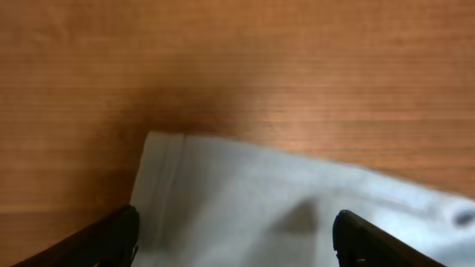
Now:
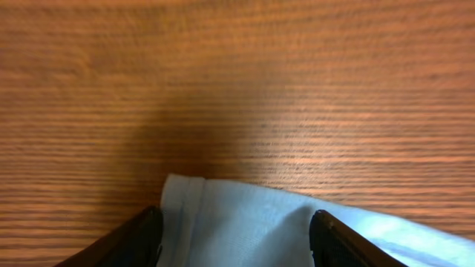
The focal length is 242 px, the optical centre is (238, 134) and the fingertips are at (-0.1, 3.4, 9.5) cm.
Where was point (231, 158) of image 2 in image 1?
[220, 113]
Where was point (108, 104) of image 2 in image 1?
[88, 67]
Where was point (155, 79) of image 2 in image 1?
[136, 43]
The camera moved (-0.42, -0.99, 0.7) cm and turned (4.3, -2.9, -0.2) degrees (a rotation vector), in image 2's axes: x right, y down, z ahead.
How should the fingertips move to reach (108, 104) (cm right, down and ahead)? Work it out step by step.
In image 1: (88, 67)
Lens distortion: small
With the camera's turn undone = (88, 67) rotated by (-4.3, 2.9, 0.2) degrees = (107, 87)
Shift in y = 87 - 104 = -17 px
Pixels from centre = 87 - 134 = -47 px
Depth = (focal length * move down - pixels from centre * move ahead) / shift = (242 * (-0.99) - (-47) * 0.7) / (-17) = (-239.58 - (-32.9)) / (-17) = -206.68 / (-17) = 12.2 cm
Right of the camera = (x - centre x) * depth / focal length = (108 - 238) * 12.2 / 242 = -6.6 cm
Down from the camera = (y - centre y) * depth / focal length = (104 - 134) * 12.2 / 242 = -1.5 cm
From the fingertips = (right, down, depth) - fingertips = (-6.6, -1.5, 12.2) - (-0.1, 3.4, 9.5) = (-6.5, -4.9, 2.7) cm
Would closing now pinch that exact spot? no
